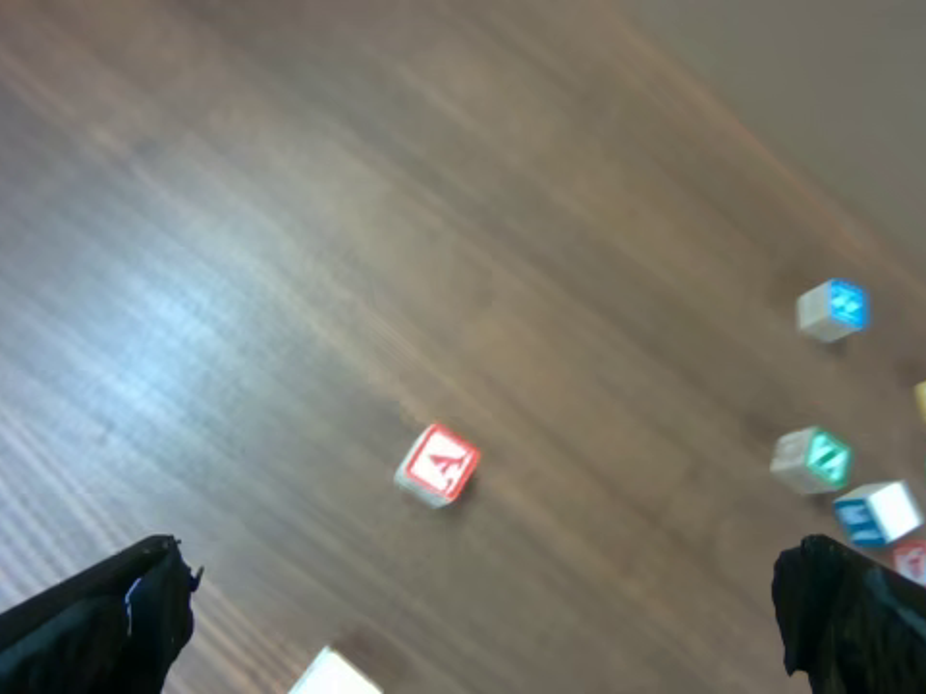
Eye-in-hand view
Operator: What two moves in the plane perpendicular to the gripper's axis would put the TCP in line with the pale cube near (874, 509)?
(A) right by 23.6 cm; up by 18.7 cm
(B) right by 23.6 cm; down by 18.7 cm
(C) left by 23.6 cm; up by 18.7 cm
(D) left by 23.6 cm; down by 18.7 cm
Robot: (B)
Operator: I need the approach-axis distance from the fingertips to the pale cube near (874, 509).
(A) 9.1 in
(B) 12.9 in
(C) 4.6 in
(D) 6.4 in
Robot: (A)
